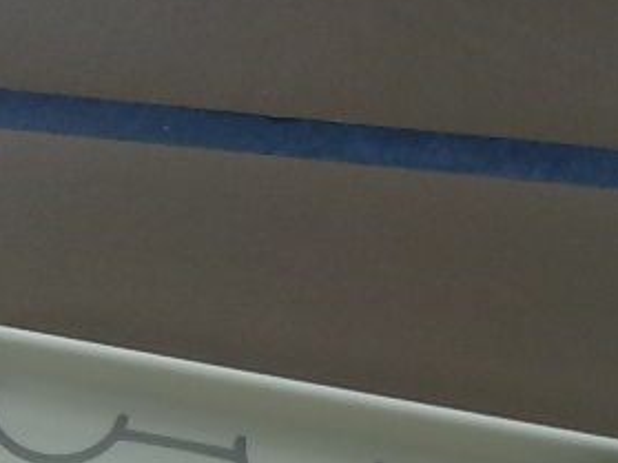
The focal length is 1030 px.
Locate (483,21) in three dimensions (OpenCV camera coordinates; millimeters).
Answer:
(41, -49, 248)

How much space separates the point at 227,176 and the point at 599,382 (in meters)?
0.09

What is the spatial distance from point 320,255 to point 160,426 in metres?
0.05

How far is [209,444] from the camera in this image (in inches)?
8.36

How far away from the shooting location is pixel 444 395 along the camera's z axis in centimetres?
21.6

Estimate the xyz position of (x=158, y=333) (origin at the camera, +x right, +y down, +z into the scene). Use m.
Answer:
(-0.033, 0.022, 0.223)

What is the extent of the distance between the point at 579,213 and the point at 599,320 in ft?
0.08

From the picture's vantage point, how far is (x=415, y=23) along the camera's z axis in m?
0.25

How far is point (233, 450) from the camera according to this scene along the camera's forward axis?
0.21 m

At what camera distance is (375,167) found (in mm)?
236

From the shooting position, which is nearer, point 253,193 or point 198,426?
point 198,426

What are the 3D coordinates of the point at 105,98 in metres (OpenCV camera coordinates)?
(-0.048, -0.031, 0.244)

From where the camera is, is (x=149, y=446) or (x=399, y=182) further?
(x=399, y=182)

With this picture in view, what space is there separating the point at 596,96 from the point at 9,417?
149mm

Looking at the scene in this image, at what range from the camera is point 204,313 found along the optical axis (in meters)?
0.23

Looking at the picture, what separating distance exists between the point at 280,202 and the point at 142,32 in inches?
2.18

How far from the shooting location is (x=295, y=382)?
0.21 metres

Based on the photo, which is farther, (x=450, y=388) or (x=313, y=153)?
(x=313, y=153)

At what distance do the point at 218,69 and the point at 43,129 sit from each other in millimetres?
43

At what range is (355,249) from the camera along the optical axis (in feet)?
0.75

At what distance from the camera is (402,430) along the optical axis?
20.9cm
